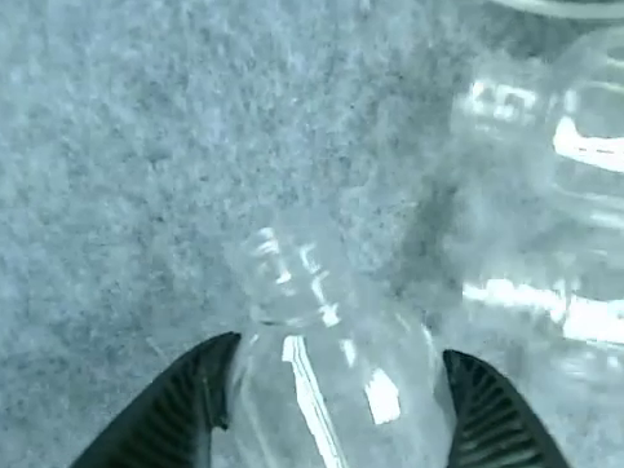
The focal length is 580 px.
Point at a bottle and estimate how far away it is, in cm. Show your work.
Location: (623, 124)
Edges: (592, 34), (592, 224)
Apparent span = 224 - 34 = 190 px
Physical span ≈ 4.5 cm
Depth = focal length × physical span / apparent span = 580 × 4.5 / 190 = 13.7 cm
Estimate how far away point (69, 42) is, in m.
0.130
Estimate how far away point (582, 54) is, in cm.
13.4
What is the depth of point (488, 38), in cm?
13.2
